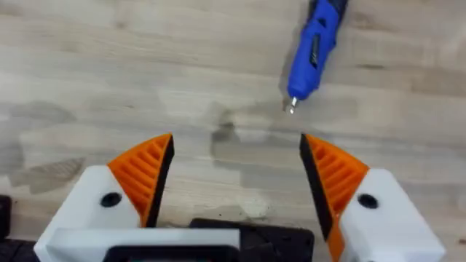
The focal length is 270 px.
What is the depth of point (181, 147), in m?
0.437
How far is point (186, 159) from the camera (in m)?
0.438
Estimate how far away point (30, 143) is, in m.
0.439
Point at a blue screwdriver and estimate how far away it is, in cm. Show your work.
Position in the image: (317, 43)
Opposite edges: (297, 50), (326, 58)
Size in pixels = sqrt((326 - 297)^2 + (58 - 50)^2) = 30 px
Actual size: about 4.3 cm
Depth = focal length * actual size / size in pixels = 270 * 4.3 / 30 = 38.7 cm
